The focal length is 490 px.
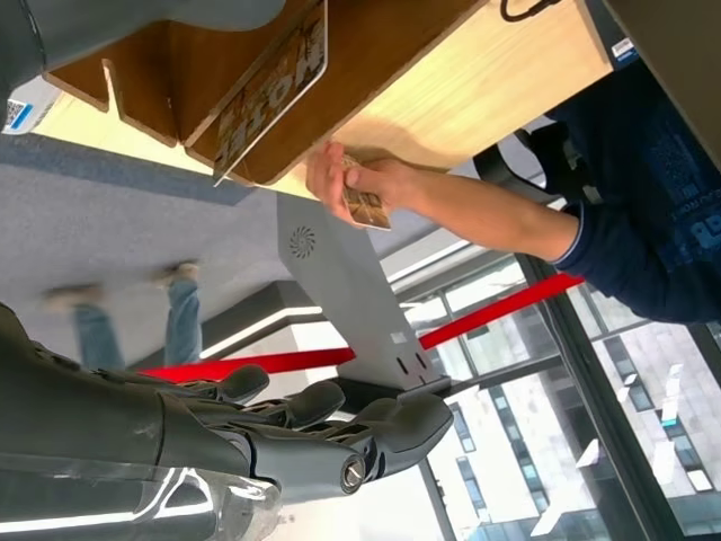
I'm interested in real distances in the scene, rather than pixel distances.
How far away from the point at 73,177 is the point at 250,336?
2192 millimetres

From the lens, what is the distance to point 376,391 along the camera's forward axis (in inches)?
47.24

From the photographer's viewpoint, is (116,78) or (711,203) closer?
(116,78)

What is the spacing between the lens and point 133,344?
3.767 meters

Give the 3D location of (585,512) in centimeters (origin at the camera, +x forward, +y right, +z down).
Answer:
(353.4, 156.9, 170.4)

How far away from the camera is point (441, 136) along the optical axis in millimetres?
517

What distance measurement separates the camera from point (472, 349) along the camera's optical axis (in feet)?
13.301

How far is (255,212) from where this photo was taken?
232.3cm

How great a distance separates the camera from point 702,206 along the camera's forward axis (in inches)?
26.28

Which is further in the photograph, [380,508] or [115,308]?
[380,508]

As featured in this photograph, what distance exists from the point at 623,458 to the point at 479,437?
1.129 metres

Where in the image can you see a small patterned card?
(364, 205)

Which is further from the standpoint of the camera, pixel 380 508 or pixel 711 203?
pixel 380 508

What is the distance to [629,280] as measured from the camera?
2.185ft

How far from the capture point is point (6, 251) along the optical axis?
6.106ft

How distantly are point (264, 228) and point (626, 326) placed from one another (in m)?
2.649

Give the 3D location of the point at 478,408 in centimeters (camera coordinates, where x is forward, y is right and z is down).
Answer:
(397.9, 93.0, 110.8)

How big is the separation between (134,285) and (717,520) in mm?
3651
